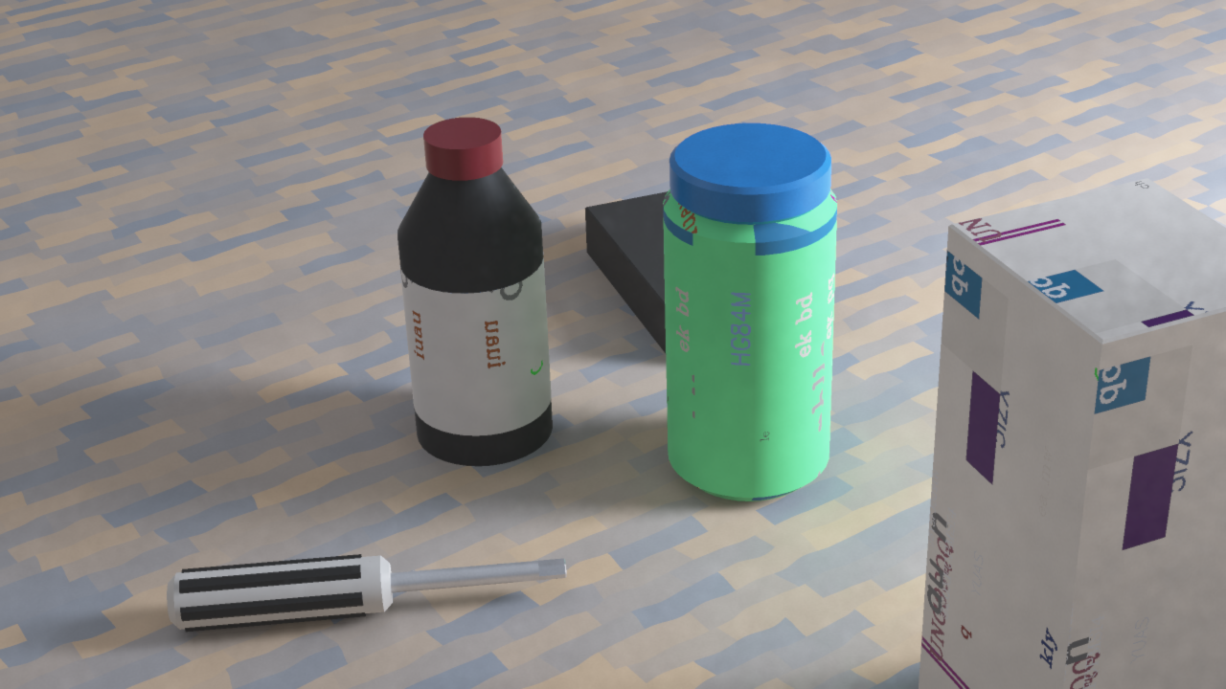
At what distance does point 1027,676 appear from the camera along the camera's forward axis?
1.921 ft

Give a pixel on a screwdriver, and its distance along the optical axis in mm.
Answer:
[319, 588], 693 mm

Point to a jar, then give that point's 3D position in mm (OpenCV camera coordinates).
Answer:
(749, 309), at (50, -13, 710)

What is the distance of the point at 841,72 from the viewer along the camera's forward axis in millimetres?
1130

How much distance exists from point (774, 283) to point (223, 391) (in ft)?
0.889

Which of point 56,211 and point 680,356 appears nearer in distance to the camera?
point 680,356

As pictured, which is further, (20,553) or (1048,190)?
(1048,190)

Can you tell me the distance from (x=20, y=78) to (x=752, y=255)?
2.056ft

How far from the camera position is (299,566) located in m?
0.699

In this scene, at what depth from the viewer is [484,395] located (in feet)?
2.529

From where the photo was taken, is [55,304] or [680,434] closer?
[680,434]

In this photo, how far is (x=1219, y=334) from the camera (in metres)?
0.524

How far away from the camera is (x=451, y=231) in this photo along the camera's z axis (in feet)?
2.430

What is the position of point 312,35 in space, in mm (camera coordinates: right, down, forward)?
(-187, -192, 1205)

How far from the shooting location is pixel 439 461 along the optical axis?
0.792 metres

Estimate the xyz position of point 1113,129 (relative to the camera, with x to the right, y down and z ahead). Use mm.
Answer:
(272, -117, 1050)

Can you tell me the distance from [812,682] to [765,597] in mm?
50

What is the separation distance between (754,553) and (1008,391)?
19.5 cm

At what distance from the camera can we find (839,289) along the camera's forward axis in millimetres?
906
